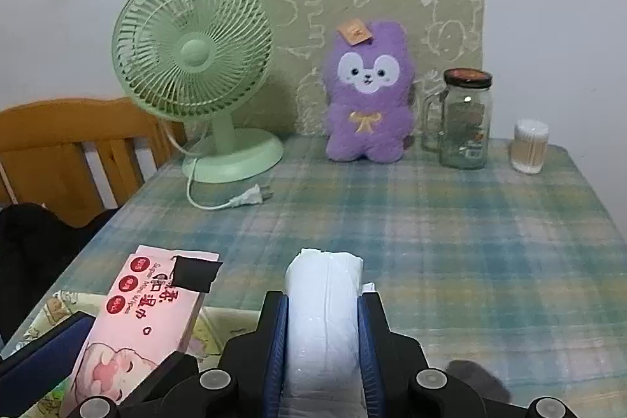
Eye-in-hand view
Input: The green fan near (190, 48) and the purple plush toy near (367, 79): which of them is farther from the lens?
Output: The purple plush toy is farther.
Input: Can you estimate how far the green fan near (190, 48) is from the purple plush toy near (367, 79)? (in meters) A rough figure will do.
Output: The distance is about 0.26 meters.
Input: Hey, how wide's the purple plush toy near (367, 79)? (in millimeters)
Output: I'd put it at 123 millimeters.
